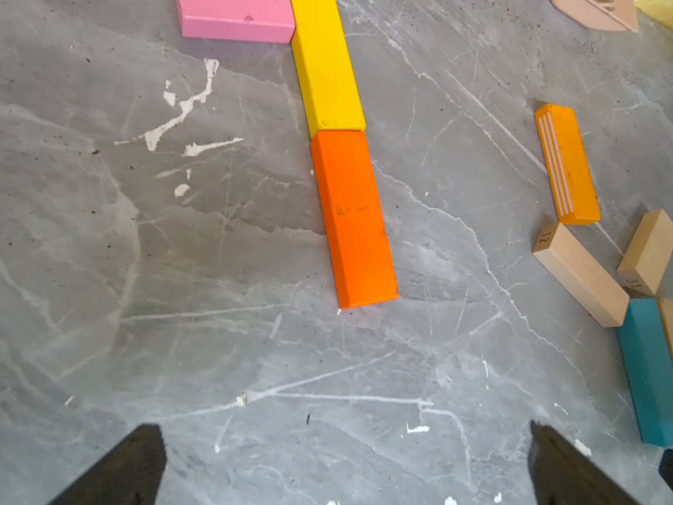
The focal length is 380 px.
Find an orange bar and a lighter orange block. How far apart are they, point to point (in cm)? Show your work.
Orange bar: pixel (363, 268), depth ≈ 19.1 cm
Lighter orange block: pixel (557, 126), depth ≈ 28.5 cm
Offset in the image plane ≈ 18.0 cm
Depth offset = 28.5 − 19.1 = 9.4 cm
Distance = √(offset in the image plane² + depth offset²) = √(18.0² + 9.4²) = 20.3 cm
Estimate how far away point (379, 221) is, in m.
0.201
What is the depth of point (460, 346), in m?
0.217
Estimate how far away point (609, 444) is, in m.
0.242
